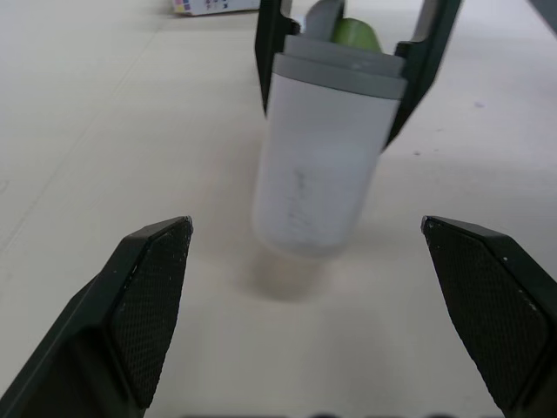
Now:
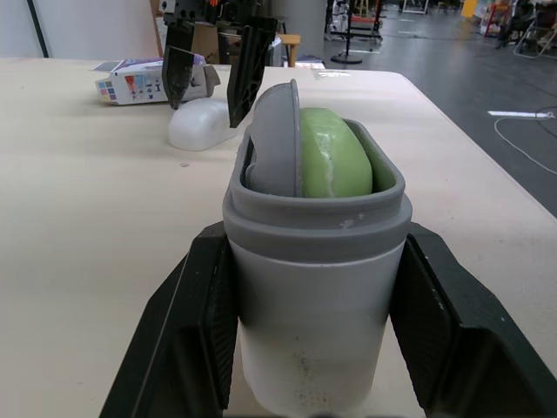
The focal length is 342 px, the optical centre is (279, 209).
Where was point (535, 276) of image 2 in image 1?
out of view
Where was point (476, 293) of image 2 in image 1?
on the gripper
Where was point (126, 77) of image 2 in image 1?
out of view
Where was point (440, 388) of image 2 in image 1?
on the gripper
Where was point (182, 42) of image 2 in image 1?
out of view
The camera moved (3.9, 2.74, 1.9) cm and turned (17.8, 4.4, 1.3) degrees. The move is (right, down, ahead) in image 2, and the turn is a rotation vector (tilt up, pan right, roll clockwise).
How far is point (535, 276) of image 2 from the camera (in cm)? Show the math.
Same point in image 1: out of view, so can't triangulate
Depth ~ 17.6 cm
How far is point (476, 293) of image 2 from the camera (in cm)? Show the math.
Same point in image 1: it moves with the camera, so can't triangulate
Depth ~ 6.2 cm
